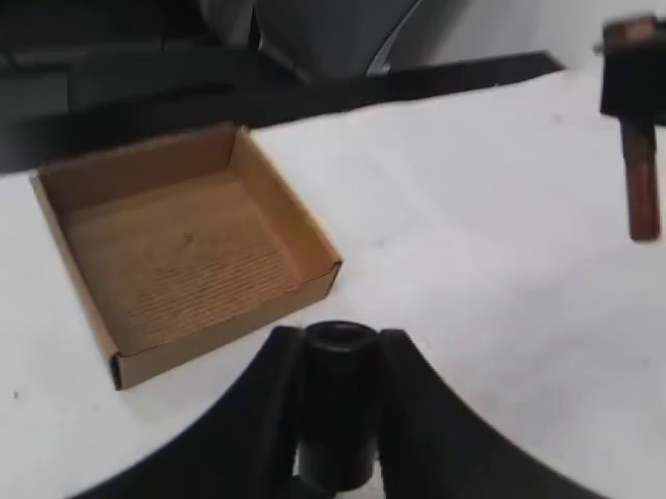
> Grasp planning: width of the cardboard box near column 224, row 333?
16.2 cm
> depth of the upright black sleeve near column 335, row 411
10.7 cm
